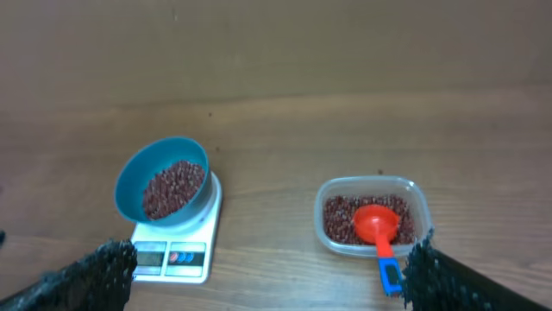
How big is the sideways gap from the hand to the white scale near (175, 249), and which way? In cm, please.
Left by 17.1 cm.
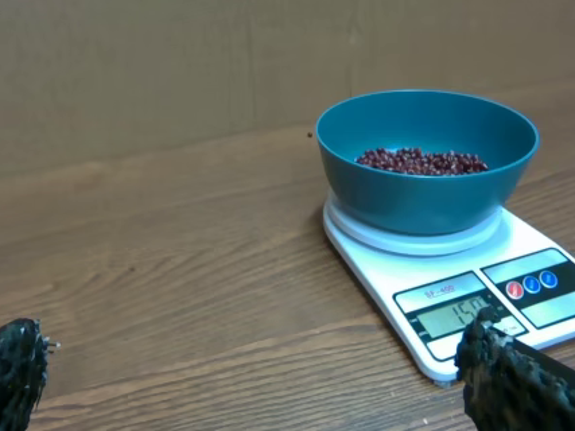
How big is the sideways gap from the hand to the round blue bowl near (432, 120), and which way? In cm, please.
Right by 16.4 cm.
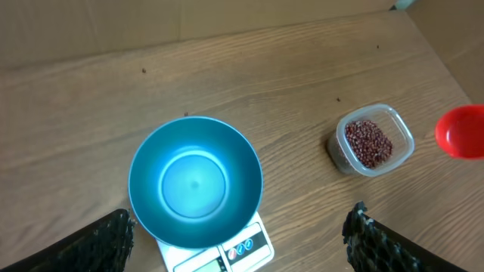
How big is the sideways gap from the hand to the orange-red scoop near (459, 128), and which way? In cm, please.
Right by 25.9 cm.
